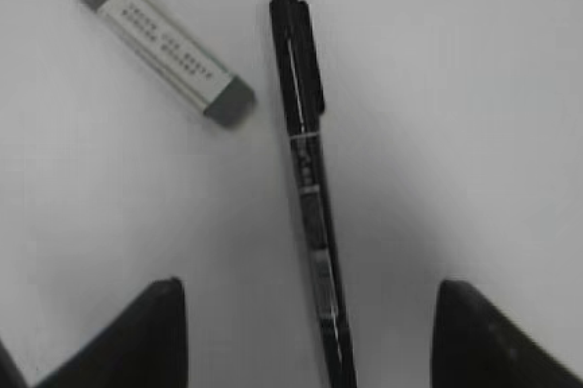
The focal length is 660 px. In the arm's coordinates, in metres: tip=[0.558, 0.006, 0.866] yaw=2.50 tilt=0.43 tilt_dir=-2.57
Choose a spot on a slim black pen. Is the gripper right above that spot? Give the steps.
Slim black pen: at (313, 197)
Going straight down, the gripper lands at: (257, 273)
Gap right in the image ~ 0.016 m
Gap up in the image ~ 0.025 m
Image right, in the arm's axes = (cos(yaw), sin(yaw)) = (cos(2.50), sin(2.50)) = (-0.801, 0.598)
Image up, in the arm's axes = (-sin(yaw), cos(yaw)) = (-0.598, -0.801)
Move = gap right * image right + gap up * image up = 0.016 * (-0.801, 0.598) + 0.025 * (-0.598, -0.801) = (-0.028, -0.010) m
Goal = tip + move = (0.558, 0.006) + (-0.028, -0.010) = (0.530, -0.004) m
Length of the move = sqrt((-0.028)**2 + (-0.010)**2) = 0.030 m
Lined up (within 0.02 m)? 0.030 >= 0.02, so no
